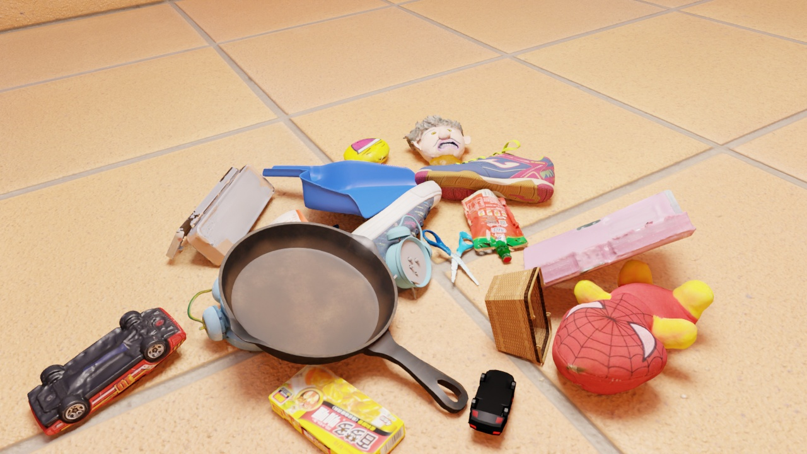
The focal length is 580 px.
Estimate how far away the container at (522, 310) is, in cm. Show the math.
Edge pixels: (516, 271), (538, 364)
Physical span ≈ 12.0 cm
Apparent span = √((538 − 516)² + (364 − 271)²) = 96 px
Distance from the camera = focal length × physical span ÷ apparent span = 580 × 12.0 ÷ 96 = 72.5 cm
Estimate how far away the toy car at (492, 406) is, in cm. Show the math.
Edge pixels: (501, 370), (483, 432)
Physical span ≈ 7.3 cm
Apparent span = √((501 − 483)² + (432 − 370)²) = 65 px
Distance from the camera = focal length × physical span ÷ apparent span = 580 × 7.3 ÷ 65 = 65.1 cm
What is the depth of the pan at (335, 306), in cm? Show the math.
Edge pixels: (205, 312), (468, 394)
Physical span ≈ 34.9 cm
Apparent span = √((468 − 205)² + (394 − 312)²) = 275 px
Distance from the camera = focal length × physical span ÷ apparent span = 580 × 34.9 ÷ 275 = 73.6 cm
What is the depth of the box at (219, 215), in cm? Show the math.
Edge pixels: (252, 167), (171, 259)
Physical span ≈ 21.0 cm
Apparent span = √((252 − 171)² + (259 − 167)²) = 123 px
Distance from the camera = focal length × physical span ÷ apparent span = 580 × 21.0 ÷ 123 = 99.0 cm
